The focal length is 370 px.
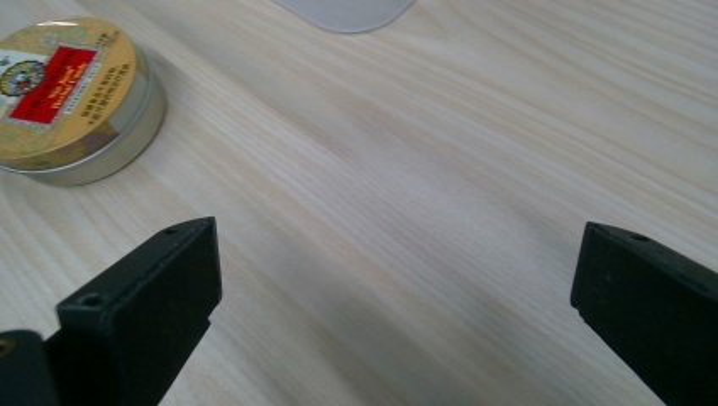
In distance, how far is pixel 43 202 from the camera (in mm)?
148

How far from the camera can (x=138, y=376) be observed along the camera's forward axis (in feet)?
0.191

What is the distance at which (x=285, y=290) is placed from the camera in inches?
5.08

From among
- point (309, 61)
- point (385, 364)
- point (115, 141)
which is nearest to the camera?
point (385, 364)

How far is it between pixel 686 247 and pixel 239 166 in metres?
0.166

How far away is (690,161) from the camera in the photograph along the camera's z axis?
139mm

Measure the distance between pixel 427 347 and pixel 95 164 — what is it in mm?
140

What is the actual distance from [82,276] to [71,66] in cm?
8.2

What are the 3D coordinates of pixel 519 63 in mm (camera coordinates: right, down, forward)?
(71, -61, 161)

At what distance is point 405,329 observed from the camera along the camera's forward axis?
0.400 feet

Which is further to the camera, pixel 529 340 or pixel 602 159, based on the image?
pixel 602 159

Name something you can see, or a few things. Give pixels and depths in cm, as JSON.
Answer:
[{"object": "round gold tin", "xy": [66, 97], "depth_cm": 13.8}]

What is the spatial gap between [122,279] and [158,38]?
0.537 feet

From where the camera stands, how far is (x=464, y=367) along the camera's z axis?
0.116 m

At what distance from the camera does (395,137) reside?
150 mm

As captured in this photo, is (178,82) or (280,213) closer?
(280,213)

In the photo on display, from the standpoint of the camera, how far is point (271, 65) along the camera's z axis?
0.169 meters

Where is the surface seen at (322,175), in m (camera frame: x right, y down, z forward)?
(-0.014, -0.011, 0.146)
